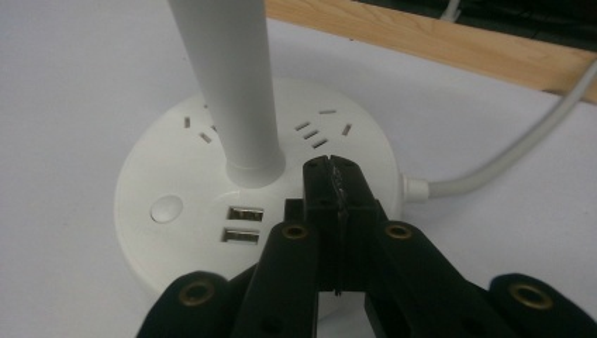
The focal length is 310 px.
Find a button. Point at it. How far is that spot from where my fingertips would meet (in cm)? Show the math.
Where the fingertips would meet: pixel (322, 192), depth ~ 11.2 cm
Button: pixel (166, 209), depth ~ 11.5 cm
Ahead = object depth - fingertip depth = 11.5 - 11.2 = 0.3 cm
Right of the fingertips ~ -5.8 cm
Down from the fingertips ~ 0.7 cm
Distance = sqrt(ahead**2 + right**2 + down**2) = sqrt(0.3**2 + (-5.8)**2 + 0.7**2) = 5.8 cm
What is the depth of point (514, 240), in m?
0.133
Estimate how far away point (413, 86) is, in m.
0.195
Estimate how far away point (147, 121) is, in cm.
18.6
